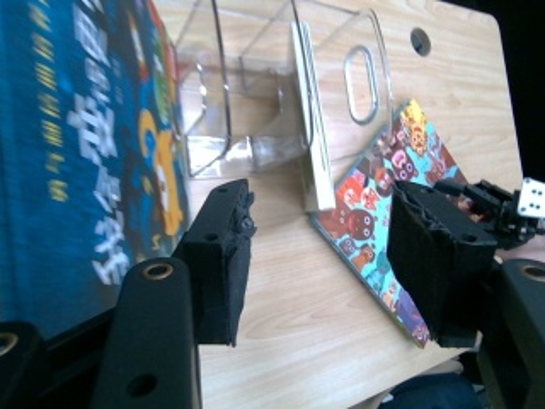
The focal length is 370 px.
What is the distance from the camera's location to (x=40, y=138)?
114 mm

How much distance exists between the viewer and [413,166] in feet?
1.772

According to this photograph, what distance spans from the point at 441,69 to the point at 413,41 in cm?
7.6

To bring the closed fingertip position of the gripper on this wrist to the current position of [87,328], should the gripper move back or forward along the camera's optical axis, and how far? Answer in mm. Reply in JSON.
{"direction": "back", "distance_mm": 44}

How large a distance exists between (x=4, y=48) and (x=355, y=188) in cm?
42.2

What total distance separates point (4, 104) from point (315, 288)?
406 mm

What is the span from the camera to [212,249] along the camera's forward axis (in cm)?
7.7

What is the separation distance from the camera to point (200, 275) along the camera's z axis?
0.079m

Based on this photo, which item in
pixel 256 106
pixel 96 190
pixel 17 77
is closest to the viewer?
pixel 17 77

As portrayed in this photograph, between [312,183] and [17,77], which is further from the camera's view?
[312,183]

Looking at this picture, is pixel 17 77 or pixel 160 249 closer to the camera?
pixel 17 77

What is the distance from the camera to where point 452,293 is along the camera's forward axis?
76 millimetres

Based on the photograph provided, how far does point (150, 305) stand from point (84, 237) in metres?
0.087

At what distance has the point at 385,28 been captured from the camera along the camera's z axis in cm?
57.3

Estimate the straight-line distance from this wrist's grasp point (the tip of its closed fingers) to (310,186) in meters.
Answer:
0.257

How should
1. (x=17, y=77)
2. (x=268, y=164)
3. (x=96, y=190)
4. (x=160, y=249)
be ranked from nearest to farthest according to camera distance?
1. (x=17, y=77)
2. (x=96, y=190)
3. (x=160, y=249)
4. (x=268, y=164)

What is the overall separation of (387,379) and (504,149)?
0.493m

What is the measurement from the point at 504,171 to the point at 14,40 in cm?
78.0

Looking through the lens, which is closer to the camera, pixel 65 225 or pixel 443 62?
pixel 65 225

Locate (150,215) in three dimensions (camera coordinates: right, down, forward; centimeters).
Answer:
(-7.3, 0.7, 22.6)

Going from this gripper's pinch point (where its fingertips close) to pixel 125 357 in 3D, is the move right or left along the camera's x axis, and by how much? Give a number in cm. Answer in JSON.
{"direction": "left", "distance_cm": 3.4}

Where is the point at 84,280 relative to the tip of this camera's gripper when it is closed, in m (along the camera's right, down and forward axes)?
(-0.071, 0.022, 0.004)

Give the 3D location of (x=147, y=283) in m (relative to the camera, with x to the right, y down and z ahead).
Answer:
(-0.023, 0.014, 0.068)

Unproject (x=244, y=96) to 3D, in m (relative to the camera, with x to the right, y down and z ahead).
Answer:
(-0.033, -0.130, 0.444)

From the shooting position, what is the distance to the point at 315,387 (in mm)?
447

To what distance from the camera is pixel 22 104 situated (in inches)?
4.20

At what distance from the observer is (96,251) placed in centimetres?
14.0
